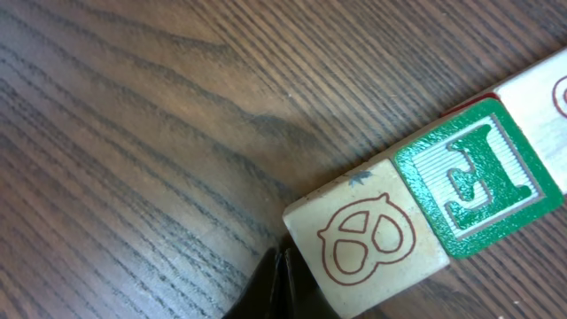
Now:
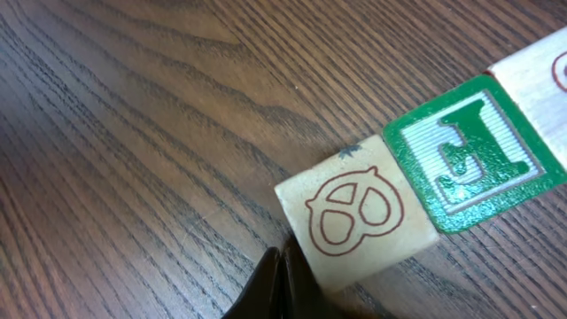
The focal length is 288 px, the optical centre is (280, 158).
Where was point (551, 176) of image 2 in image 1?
[550, 200]
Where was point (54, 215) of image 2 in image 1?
[18, 243]
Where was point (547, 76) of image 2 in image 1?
[549, 101]
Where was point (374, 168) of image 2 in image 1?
[385, 195]
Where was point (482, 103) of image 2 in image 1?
[489, 127]
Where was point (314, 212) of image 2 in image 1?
[326, 242]
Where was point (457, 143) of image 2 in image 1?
[465, 168]
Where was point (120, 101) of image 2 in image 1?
[87, 109]
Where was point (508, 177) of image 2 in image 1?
[512, 201]
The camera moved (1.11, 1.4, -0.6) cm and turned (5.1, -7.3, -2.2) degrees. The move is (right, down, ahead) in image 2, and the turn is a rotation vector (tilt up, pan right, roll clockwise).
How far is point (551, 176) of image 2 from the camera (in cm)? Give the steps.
In image 1: (550, 200)
Lens distortion: small
Without the rotation = (550, 200) rotated by (-5.1, 7.3, 2.2) degrees = (633, 248)
Parallax in x = 633 - 551 = 82 px
Pixels from centre = 633 - 280 = 353 px
Depth = (focal length * move right - pixels from centre * move ahead) / parallax = (288 * 1.11 - 353 * (-0.6)) / 82 = (319.68 - (-211.8)) / 82 = 531.48 / 82 = 6.5 cm
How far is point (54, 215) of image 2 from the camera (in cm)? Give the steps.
In image 1: (18, 243)
Lens distortion: small
Without the rotation = (18, 243) rotated by (-5.1, 7.3, 2.2) degrees = (69, 253)
Parallax in y = 253 - 215 = 38 px
Pixels from centre = 253 - 158 = 95 px
Depth = (focal length * move down - pixels from centre * move ahead) / parallax = (288 * 1.4 - 95 * (-0.6)) / 38 = (403.2 - (-57)) / 38 = 460.2 / 38 = 12.1 cm
